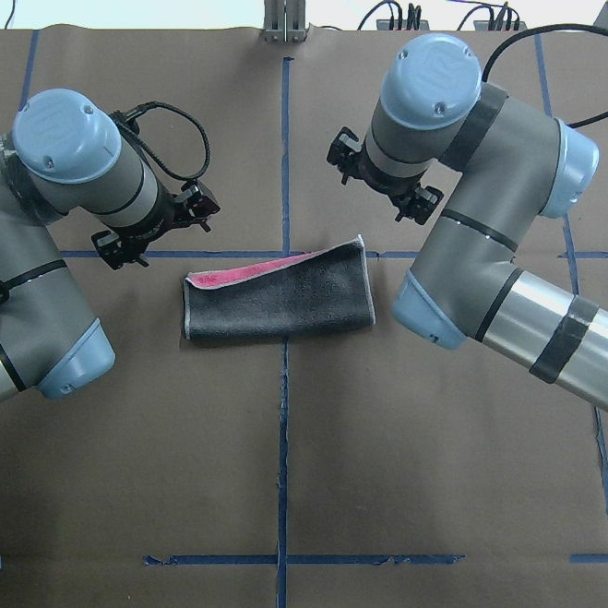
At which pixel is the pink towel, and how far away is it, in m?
(327, 288), 0.877 m
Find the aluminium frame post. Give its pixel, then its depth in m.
(284, 20), 0.992 m
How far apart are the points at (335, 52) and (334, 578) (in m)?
0.779
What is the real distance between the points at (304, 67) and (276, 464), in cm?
62.3
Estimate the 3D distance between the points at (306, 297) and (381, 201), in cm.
19.0
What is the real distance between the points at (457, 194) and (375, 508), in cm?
39.8
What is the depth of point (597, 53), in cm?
103.1
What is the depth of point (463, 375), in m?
0.836
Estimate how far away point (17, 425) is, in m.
0.813
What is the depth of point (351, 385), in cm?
83.2
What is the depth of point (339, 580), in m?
0.743
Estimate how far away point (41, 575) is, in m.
0.747
